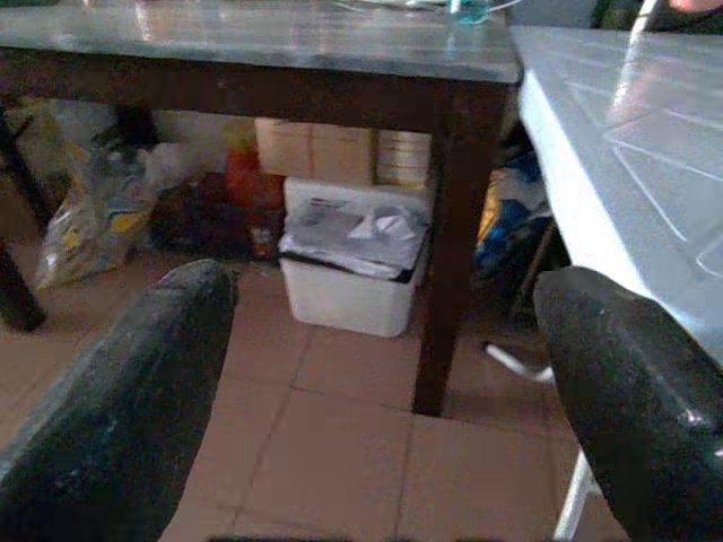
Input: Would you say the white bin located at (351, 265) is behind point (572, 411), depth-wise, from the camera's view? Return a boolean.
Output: True
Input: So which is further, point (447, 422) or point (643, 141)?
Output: Point (447, 422)
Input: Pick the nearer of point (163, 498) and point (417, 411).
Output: Point (163, 498)
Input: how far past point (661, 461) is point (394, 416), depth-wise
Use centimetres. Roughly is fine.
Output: 89 cm
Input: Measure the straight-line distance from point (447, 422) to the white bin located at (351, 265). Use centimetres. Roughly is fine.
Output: 38 cm
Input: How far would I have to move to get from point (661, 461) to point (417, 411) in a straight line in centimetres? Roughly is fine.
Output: 93 cm
